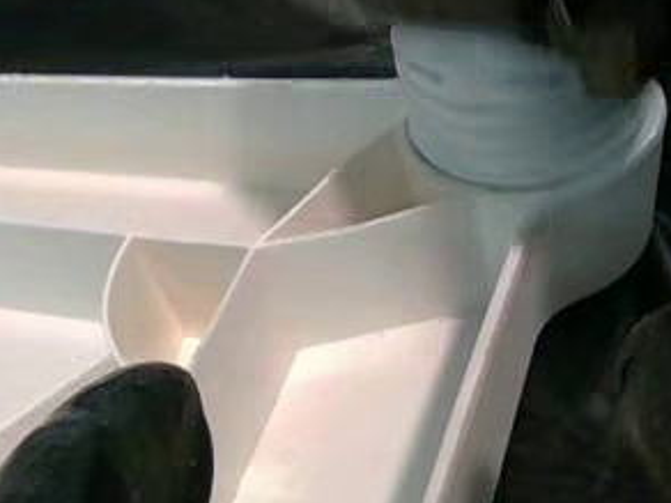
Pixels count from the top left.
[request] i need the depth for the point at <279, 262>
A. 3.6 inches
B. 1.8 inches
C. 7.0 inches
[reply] C.
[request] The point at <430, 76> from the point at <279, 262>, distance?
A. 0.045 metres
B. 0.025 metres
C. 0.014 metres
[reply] A.
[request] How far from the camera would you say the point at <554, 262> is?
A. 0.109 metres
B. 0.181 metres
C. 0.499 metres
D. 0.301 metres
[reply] B.
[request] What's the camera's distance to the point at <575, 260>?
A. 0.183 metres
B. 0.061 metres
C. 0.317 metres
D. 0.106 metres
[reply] A.
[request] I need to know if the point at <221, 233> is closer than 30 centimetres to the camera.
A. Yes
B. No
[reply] A.
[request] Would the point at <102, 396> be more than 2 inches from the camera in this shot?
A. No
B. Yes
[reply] B.
